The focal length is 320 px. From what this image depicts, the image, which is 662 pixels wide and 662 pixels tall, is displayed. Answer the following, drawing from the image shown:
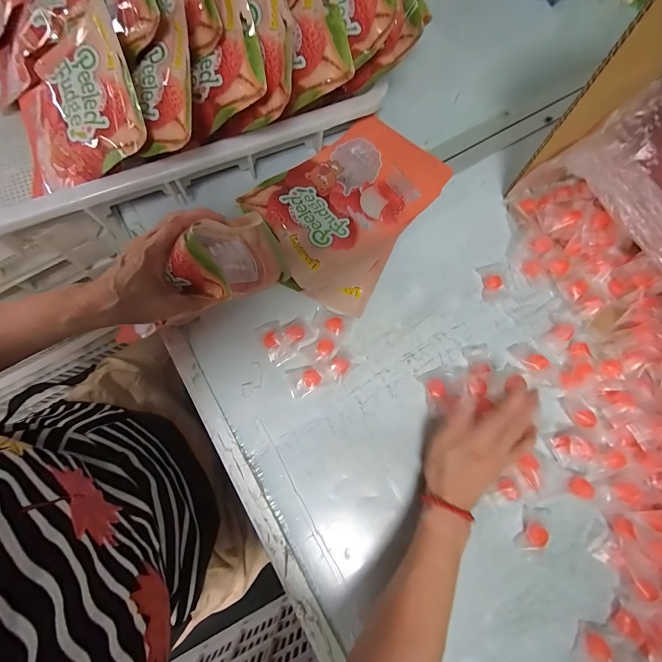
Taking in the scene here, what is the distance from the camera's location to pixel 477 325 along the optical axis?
0.411 metres

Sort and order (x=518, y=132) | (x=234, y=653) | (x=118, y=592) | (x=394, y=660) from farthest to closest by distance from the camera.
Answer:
(x=234, y=653)
(x=518, y=132)
(x=394, y=660)
(x=118, y=592)

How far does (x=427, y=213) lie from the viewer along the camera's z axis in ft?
1.449

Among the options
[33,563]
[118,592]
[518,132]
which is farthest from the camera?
[518,132]

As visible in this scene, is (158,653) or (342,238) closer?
(158,653)

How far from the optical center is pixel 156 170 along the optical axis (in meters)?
0.373

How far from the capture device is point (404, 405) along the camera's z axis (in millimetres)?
388

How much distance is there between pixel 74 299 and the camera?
0.281m

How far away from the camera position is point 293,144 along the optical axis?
0.467 m

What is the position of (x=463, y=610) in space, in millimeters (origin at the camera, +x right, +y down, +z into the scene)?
(142, 299, 343)

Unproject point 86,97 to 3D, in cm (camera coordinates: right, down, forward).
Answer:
(-25.5, -24.3, 33.5)

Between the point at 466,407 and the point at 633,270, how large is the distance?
27.4 cm

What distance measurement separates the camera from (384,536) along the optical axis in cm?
35.5

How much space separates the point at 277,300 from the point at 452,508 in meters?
0.304

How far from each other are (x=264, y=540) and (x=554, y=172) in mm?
583

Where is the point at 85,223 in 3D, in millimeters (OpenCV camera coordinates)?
(-332, -146, 435)

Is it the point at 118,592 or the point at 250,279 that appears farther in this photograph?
the point at 250,279

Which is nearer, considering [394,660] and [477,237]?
[394,660]

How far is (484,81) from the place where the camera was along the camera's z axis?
52.5 cm

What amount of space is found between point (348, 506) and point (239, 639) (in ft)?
2.857

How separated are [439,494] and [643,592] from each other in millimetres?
233

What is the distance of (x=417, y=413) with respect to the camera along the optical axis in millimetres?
385

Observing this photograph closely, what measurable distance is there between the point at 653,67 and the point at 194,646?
148.8 cm
